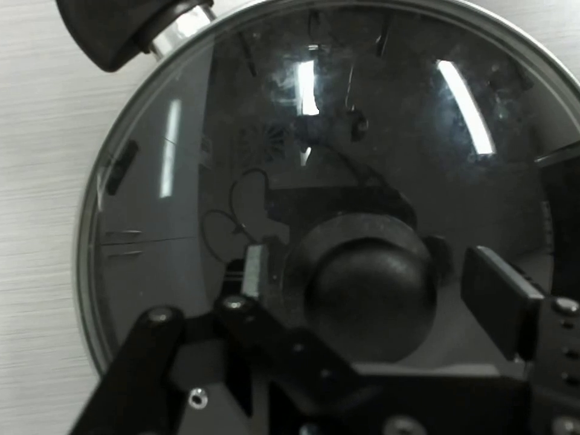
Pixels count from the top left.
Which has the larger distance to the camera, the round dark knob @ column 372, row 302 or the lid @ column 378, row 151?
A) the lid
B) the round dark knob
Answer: A
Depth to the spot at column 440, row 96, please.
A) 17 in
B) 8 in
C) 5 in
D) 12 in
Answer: B
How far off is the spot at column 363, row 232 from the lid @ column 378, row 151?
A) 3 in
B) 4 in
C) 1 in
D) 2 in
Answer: D
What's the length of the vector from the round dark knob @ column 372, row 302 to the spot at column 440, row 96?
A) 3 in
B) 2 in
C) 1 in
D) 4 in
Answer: D
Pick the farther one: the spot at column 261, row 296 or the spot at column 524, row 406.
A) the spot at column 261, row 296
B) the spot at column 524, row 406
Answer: A
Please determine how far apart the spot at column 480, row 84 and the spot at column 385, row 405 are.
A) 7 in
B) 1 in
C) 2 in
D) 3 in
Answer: A
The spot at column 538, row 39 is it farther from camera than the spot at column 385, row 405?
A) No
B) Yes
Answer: B
